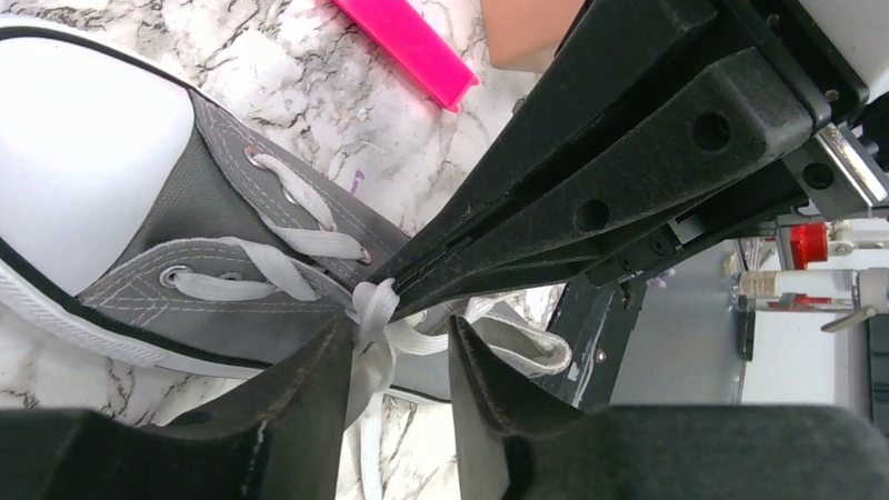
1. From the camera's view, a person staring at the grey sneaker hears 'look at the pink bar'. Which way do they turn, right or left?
Right.
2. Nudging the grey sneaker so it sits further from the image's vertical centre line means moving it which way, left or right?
Left.
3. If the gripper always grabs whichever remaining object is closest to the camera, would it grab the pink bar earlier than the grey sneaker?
No.
